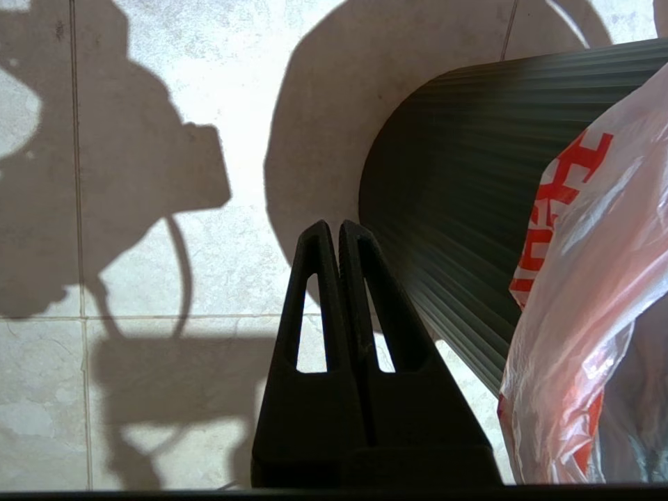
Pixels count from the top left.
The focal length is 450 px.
**Question:** What is the direct line distance between the spot at pixel (80, 42) and the spot at pixel (131, 398) in millimetres?
**Answer:** 269

**Question:** how far between the spot at pixel (467, 202) and the spot at pixel (223, 131)
Give it in millimetres.
**Answer:** 175

**Question:** Would you say the spot at pixel (359, 172) lies more than 200 mm from where the camera is?
**Answer:** yep

**Question:** Where along the depth axis is the spot at pixel (223, 131), counting from the camera in millimetres?
**Answer:** 314

**Question:** Where along the depth axis is the spot at pixel (469, 146), counting from the camera in millimetres?
**Answer:** 249

